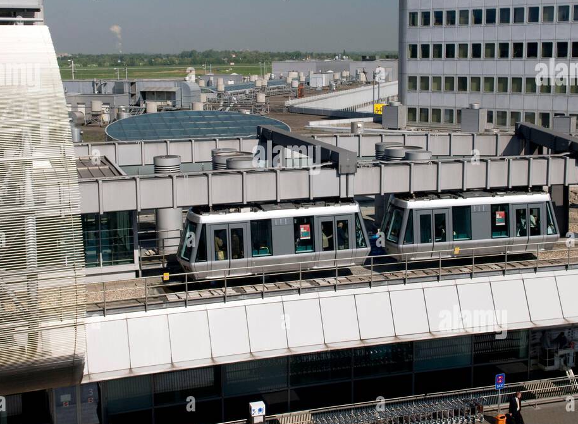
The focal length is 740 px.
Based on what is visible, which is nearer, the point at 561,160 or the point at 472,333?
the point at 472,333

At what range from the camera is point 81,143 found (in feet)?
85.5

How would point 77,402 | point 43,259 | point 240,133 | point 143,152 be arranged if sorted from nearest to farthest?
point 43,259 → point 77,402 → point 143,152 → point 240,133

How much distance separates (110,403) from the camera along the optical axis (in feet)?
59.9

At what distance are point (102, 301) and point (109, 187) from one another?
3.01 meters

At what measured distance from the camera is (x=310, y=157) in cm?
2393

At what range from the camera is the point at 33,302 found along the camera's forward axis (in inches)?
549

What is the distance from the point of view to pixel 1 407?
16913mm

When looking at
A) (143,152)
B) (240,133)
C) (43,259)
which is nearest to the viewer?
(43,259)

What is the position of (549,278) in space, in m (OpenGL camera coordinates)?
(6.91, -1.77, -19.81)

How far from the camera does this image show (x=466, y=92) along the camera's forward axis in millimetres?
51951

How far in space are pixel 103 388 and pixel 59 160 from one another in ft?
20.9

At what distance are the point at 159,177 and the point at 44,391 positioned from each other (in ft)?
19.4

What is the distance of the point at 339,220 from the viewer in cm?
2110

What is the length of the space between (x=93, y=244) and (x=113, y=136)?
682 inches

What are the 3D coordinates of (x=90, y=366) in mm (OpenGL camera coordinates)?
(-4211, -3257, -15820)

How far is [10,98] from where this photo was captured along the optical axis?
14642 mm

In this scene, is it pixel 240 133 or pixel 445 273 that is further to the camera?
pixel 240 133

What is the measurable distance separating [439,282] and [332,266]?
10.7 feet

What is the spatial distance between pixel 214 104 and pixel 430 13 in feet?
90.6

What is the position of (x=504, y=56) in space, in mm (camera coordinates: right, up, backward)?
(14459, 10425, -49577)

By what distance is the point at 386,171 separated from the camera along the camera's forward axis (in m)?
22.1

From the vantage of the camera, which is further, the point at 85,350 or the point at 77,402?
the point at 77,402
